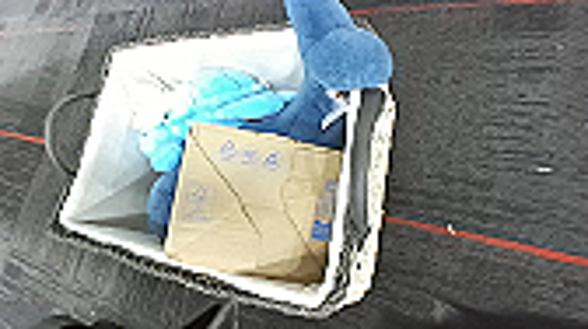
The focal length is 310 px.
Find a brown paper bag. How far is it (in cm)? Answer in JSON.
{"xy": [250, 201], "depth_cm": 29.1}
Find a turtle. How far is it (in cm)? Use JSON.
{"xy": [201, 110], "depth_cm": 37.8}
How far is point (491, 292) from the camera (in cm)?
34.4
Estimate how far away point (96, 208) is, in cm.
43.0
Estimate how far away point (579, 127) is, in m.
0.351
